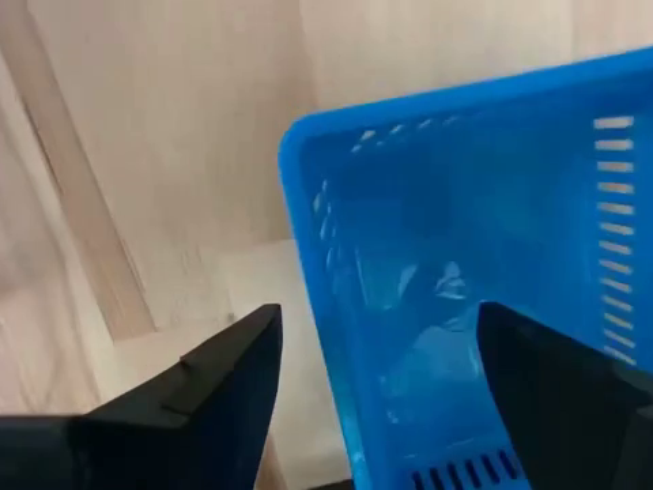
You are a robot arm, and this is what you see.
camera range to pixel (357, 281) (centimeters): 16.2
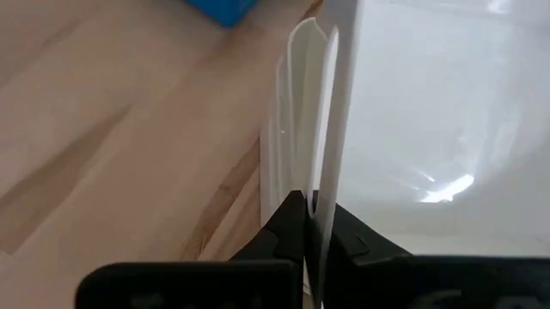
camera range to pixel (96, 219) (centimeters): 17.4
